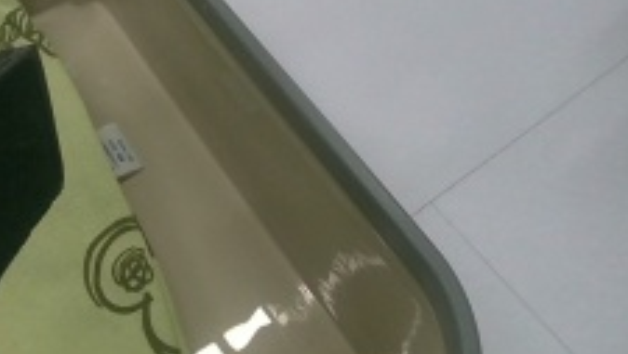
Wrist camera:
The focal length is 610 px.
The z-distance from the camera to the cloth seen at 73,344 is 182 millimeters.
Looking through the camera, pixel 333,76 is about 275 millimeters away.
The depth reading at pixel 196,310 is 218 millimeters.
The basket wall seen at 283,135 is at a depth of 173 millimeters.
